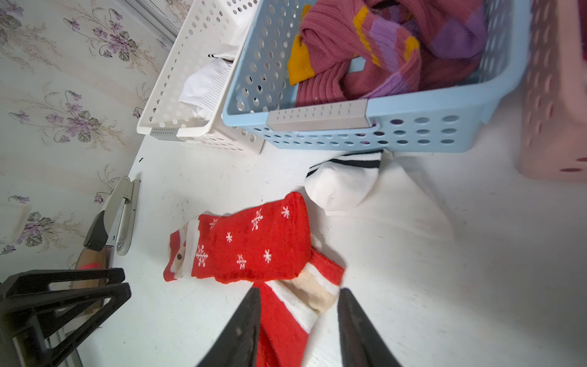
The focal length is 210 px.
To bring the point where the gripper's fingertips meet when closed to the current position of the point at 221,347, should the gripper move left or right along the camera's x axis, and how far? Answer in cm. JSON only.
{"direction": "left", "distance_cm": 2.3}

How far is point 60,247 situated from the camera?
1.570ft

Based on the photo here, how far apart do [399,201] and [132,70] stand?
28.13 inches

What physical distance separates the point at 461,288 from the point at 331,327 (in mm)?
101

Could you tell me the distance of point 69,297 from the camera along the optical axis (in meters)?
0.175

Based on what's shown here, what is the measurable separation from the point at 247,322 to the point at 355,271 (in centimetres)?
12.8

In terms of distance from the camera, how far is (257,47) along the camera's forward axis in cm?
22.6

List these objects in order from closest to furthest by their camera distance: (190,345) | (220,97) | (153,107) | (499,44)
1. (499,44)
2. (220,97)
3. (190,345)
4. (153,107)

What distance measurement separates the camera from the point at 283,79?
263mm

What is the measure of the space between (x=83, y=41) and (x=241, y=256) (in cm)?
62.2

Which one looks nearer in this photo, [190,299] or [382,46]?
[382,46]

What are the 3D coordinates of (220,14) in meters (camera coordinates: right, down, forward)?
(-0.148, -0.309, 0.404)

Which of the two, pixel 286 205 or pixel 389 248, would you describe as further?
pixel 286 205

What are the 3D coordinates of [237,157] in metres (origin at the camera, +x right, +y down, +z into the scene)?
(-0.086, -0.034, 0.307)

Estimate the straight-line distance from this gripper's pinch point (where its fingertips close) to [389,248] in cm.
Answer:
10.6

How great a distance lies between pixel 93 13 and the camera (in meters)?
0.482

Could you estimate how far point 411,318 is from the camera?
0.148 m

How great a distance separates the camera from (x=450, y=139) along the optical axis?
0.468ft

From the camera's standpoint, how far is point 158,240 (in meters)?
0.354

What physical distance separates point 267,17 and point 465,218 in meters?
0.269

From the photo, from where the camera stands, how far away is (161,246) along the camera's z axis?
0.343 meters

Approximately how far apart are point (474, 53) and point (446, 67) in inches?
0.70

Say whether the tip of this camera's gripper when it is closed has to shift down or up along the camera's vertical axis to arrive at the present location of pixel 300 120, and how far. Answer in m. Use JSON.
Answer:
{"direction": "up", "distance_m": 0.091}

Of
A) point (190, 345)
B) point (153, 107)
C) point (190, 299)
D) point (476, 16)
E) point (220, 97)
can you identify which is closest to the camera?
point (476, 16)

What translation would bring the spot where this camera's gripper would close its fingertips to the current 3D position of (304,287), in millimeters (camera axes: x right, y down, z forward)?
(8, 41, 96)

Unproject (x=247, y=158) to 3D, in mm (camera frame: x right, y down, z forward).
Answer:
(-68, -31, 294)

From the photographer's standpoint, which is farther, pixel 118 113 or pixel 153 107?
pixel 118 113
